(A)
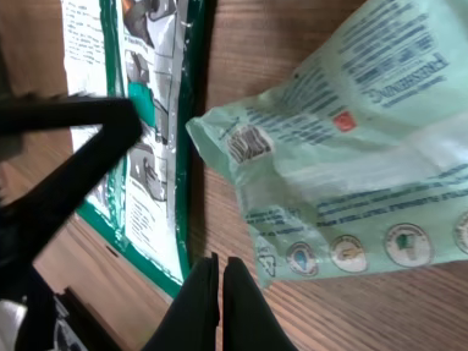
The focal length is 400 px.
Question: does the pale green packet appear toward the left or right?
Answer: right

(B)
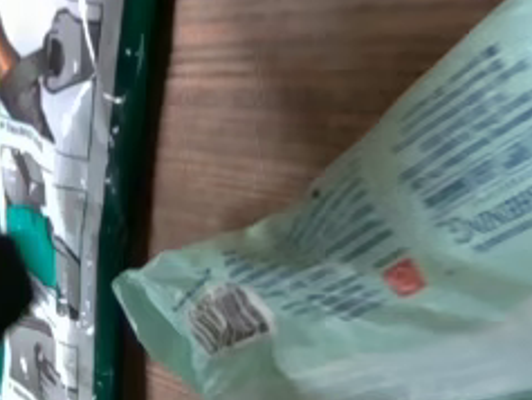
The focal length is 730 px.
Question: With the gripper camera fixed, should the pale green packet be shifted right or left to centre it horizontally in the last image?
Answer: left

